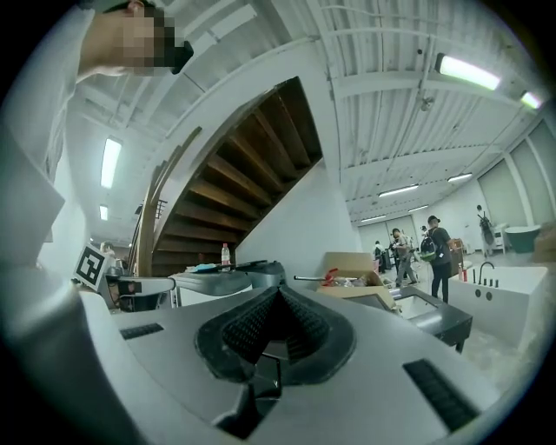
Is the point at (180, 182) farther from the camera than the point at (241, 205)? Return a boolean.
=> False
I'd like the distance from the camera to the point at (286, 170). In centimeters, please.
=> Approx. 166 centimeters.
So which is further, the point at (207, 109) or the point at (334, 194)?
=> The point at (334, 194).
camera to the point at (274, 156) distance pls
In centimeters, please.
=> Approx. 140 centimeters.
What's the depth of the point at (240, 127) in this frame (centimeters)?
=> Approx. 96 centimeters.
